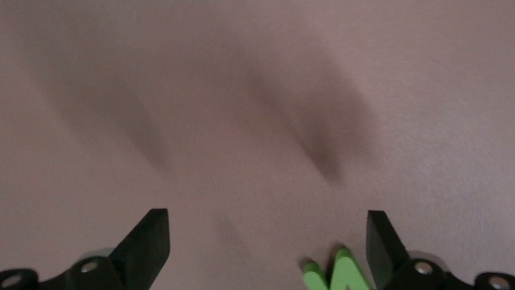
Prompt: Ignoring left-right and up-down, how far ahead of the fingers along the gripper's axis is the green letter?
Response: 20 millimeters

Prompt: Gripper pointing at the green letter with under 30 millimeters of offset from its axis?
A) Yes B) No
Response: B) No

